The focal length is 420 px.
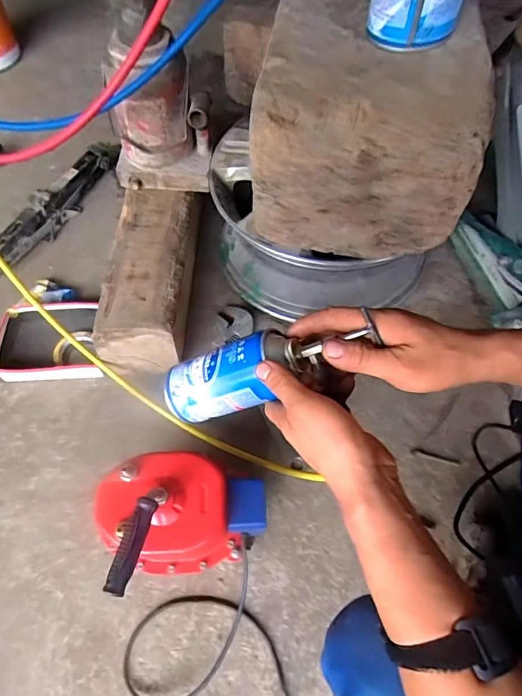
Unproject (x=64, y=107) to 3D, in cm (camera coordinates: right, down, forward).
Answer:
(-57.1, -67.1, 121.2)

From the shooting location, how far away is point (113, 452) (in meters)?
0.734

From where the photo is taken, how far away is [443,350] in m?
0.335

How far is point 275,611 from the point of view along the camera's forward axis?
0.609 metres

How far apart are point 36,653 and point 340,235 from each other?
0.714 meters

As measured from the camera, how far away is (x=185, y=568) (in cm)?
52.4

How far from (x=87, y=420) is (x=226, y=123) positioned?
3.045 ft

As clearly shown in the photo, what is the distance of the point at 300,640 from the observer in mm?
593

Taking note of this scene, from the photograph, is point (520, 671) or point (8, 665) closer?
point (520, 671)

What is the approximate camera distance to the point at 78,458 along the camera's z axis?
2.378 ft

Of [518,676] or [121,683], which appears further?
[121,683]

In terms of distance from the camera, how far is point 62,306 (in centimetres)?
81.7

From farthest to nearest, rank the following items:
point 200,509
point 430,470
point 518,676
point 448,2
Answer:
point 430,470
point 200,509
point 448,2
point 518,676

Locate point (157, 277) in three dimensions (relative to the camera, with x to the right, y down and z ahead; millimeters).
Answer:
(-192, -119, 746)

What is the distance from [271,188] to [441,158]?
128mm

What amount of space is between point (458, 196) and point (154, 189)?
656 millimetres

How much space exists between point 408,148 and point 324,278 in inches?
19.13

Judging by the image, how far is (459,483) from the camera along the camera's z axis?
72.2 centimetres

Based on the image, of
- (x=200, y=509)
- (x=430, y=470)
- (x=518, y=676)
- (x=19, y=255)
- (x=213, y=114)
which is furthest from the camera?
(x=213, y=114)

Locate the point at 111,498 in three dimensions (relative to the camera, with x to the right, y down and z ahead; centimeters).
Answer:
(-18.8, 18.9, 49.0)

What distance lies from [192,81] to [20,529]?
3.974 feet

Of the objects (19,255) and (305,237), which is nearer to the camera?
(305,237)

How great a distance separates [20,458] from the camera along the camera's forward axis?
715 mm
